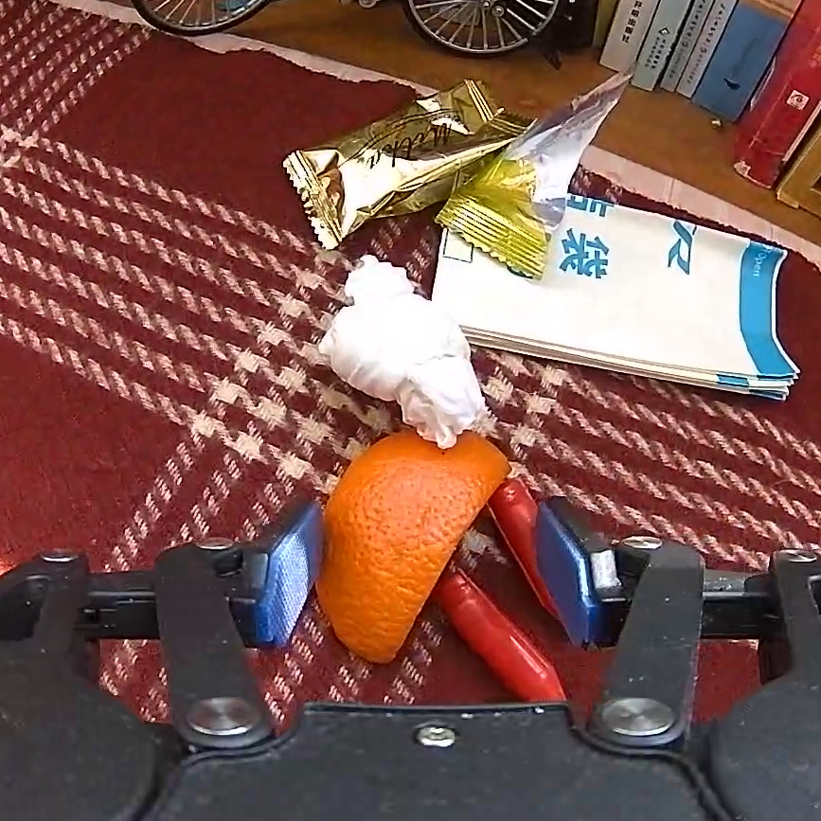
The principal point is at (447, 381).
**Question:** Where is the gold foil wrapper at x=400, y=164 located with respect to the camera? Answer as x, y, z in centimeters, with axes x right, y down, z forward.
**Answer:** (-1.1, -5.4, 21.3)

